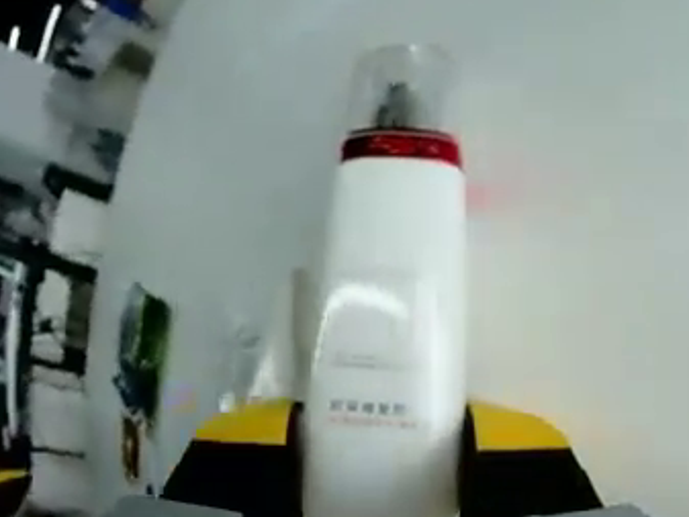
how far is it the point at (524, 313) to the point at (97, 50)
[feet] 11.6
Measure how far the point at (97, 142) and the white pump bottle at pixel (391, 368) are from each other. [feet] 13.8
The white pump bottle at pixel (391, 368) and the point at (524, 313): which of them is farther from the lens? point at (524, 313)
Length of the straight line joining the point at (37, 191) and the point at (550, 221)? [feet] 14.9
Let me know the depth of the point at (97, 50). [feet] 8.6
